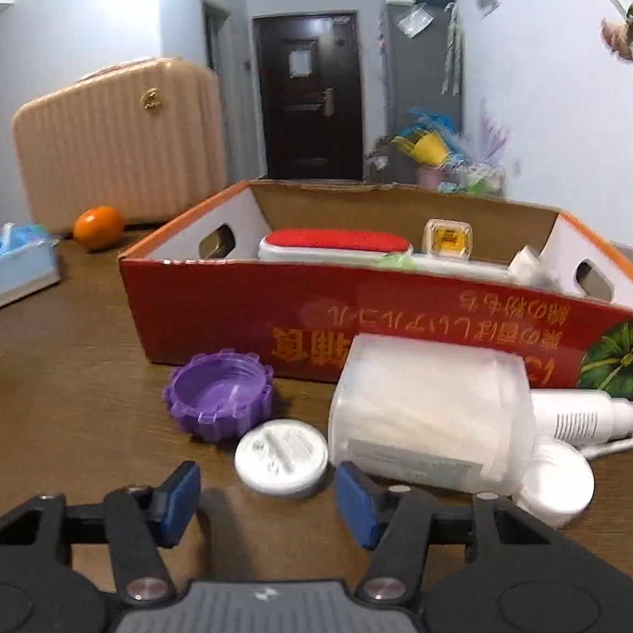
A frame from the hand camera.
Input: the white lid @ 280,463, width
Output: 4.0 cm
Input: how far away is the white lid @ 280,463 from the camera in this shot
Output: 16.6 cm
Input: Estimate depth: the box @ 376,326.
Output: 18.4 cm
